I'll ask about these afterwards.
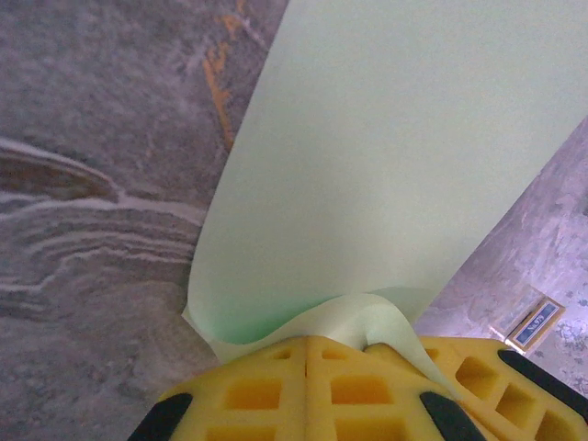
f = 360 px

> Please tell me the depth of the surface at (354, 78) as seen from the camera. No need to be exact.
2 inches
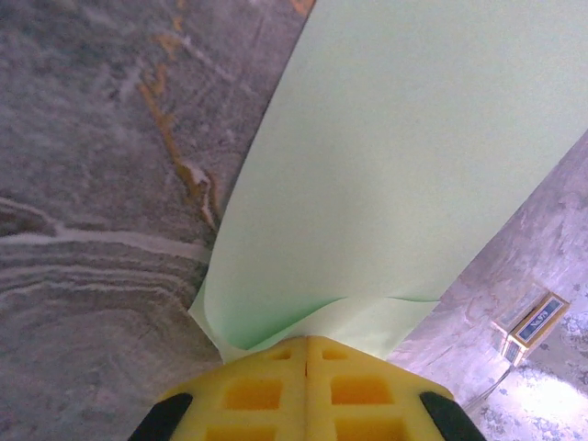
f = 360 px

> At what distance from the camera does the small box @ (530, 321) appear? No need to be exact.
13 inches
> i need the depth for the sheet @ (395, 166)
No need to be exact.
3 inches
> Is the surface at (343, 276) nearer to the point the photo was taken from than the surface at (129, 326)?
no
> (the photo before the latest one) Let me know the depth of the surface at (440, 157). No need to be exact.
3 inches
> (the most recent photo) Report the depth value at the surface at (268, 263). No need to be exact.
3 inches
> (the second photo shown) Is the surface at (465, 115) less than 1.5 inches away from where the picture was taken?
no
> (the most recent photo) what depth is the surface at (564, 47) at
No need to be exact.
3 inches
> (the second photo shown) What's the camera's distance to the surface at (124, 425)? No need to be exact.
3 inches
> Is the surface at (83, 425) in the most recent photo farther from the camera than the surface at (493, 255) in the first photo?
no
